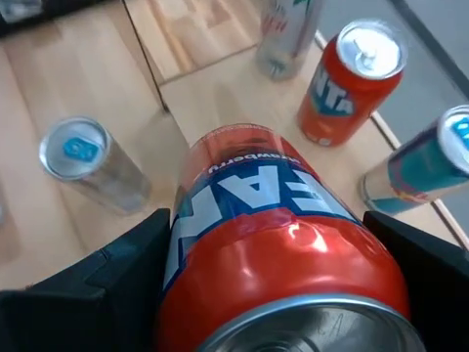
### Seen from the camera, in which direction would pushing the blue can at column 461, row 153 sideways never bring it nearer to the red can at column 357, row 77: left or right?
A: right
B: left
A

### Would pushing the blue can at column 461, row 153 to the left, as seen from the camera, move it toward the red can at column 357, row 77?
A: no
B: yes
B

